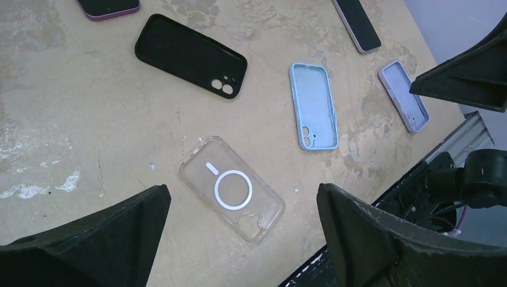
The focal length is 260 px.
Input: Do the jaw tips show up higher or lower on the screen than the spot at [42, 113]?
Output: lower
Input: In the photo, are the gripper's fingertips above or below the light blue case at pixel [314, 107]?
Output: below
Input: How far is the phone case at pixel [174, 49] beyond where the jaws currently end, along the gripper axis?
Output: 0.261 m
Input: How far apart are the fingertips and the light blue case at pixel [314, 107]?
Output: 0.325 m
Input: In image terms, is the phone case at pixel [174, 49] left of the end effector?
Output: yes
